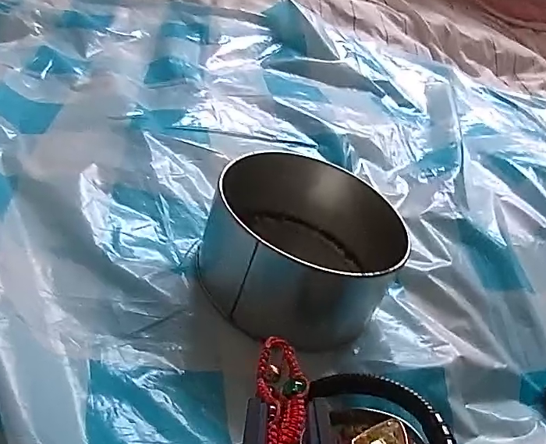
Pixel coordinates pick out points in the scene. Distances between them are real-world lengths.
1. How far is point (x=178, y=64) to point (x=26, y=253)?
about 287 millimeters
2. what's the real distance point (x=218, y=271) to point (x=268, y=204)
about 63 millimeters
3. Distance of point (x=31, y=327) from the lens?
about 165 millimeters
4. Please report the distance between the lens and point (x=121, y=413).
about 164 millimeters
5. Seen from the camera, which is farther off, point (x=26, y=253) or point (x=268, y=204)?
point (x=268, y=204)
